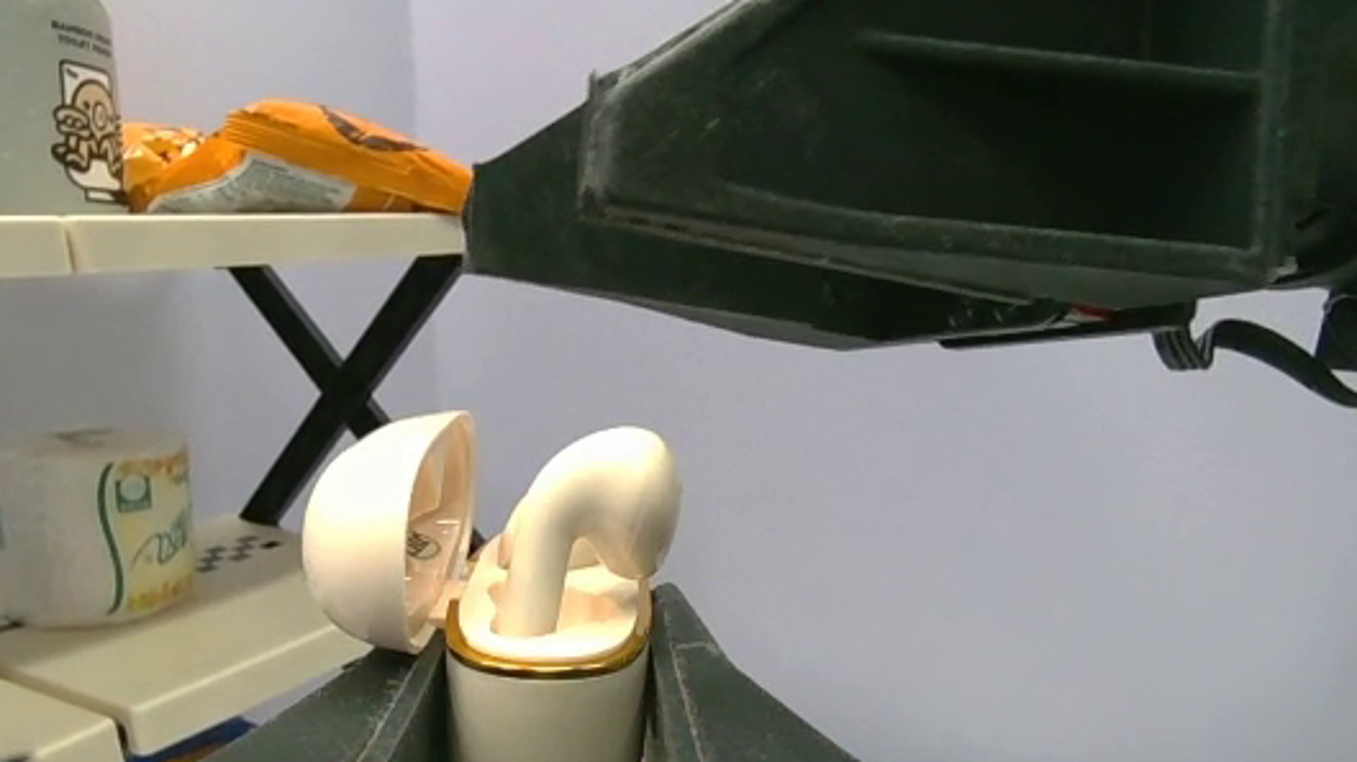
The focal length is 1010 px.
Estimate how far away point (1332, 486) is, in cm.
60.4
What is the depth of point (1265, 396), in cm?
61.4
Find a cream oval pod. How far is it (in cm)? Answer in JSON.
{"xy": [550, 614], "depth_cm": 10.9}
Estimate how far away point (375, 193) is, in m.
0.51
